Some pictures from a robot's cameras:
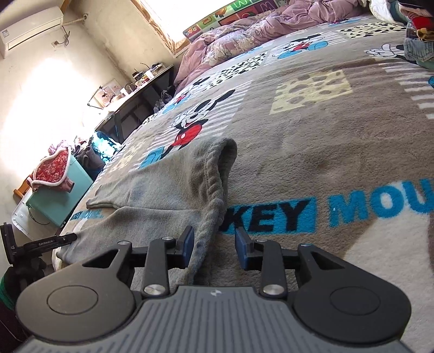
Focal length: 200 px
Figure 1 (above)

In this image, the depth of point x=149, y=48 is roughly 1.700m.
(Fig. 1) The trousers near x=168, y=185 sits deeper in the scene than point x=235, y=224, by 0.095m.
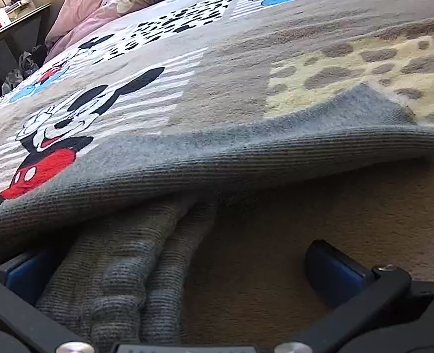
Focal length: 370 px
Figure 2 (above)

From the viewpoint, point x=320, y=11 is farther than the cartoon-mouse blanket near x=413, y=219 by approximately 0.250m.
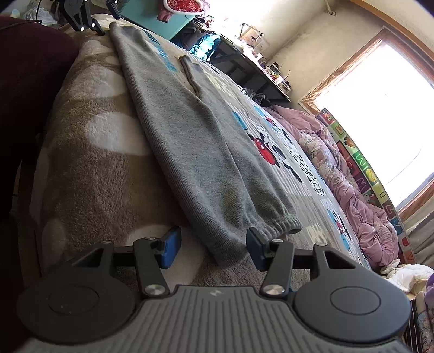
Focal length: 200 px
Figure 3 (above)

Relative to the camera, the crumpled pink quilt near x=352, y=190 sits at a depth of 1.234m.
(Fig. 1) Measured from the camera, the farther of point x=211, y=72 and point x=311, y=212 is point x=211, y=72.
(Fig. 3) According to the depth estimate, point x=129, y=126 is 0.182m from the camera.
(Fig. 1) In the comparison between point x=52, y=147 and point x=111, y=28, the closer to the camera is point x=52, y=147.
